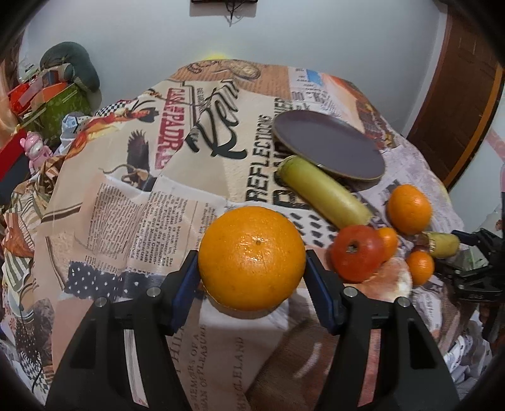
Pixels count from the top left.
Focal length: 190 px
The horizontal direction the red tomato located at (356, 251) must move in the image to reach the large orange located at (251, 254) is left.
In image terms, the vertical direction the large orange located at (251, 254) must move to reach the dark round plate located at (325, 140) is up.
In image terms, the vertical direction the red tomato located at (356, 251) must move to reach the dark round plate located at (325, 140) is up.
